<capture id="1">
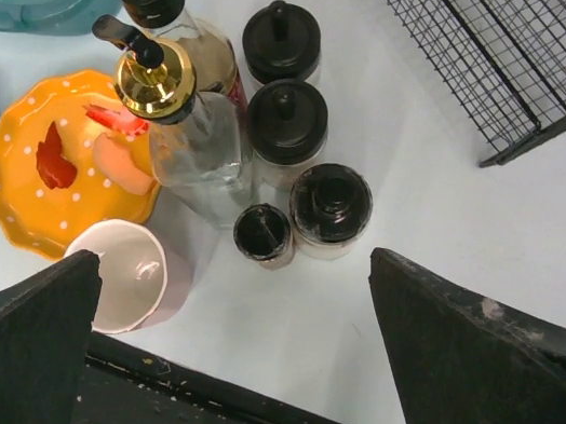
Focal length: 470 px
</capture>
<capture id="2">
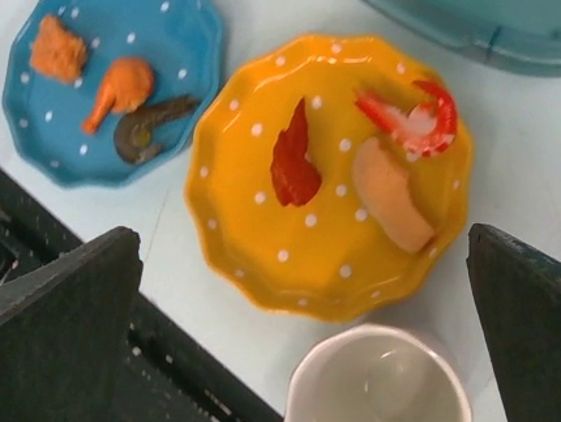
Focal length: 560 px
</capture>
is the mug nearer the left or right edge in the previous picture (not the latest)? Left.
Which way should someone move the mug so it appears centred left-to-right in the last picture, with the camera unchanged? Left.
